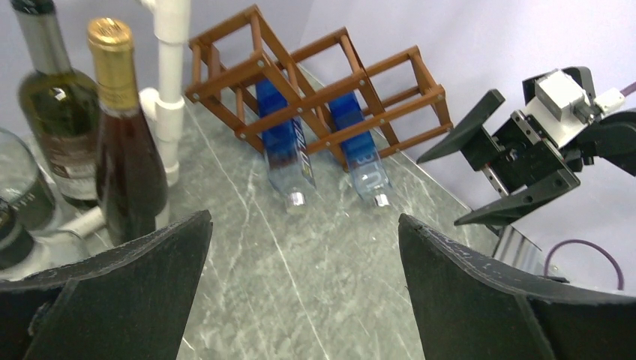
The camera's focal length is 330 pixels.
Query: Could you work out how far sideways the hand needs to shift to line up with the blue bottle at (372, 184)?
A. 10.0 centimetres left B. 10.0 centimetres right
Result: B. 10.0 centimetres right
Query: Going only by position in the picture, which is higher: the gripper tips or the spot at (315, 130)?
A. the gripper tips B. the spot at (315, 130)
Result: B. the spot at (315, 130)
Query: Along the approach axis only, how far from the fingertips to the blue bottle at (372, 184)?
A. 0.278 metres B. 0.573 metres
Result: A. 0.278 metres
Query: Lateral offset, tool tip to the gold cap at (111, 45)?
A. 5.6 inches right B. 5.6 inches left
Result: B. 5.6 inches left
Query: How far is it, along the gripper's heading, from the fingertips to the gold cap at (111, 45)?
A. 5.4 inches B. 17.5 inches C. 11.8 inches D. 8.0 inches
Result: A. 5.4 inches
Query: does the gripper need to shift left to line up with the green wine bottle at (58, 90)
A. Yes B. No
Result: A. Yes
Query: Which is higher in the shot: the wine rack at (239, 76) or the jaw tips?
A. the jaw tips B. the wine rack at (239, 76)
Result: B. the wine rack at (239, 76)
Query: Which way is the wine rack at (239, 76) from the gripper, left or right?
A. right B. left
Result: B. left
